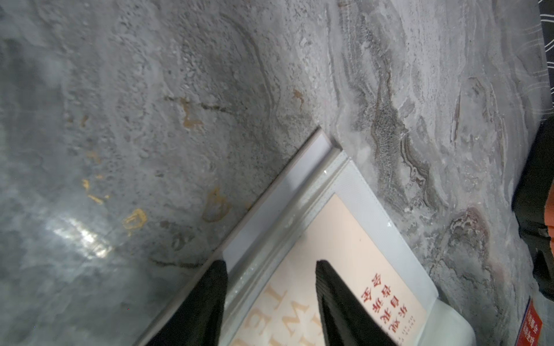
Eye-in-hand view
sideways offset the cream card at <281, 321> vs gripper 0.5 cm right
What vertical offset, in the gripper frame, lies between the cream card at <281, 321> and the gripper's approach axis? 3.1 cm down
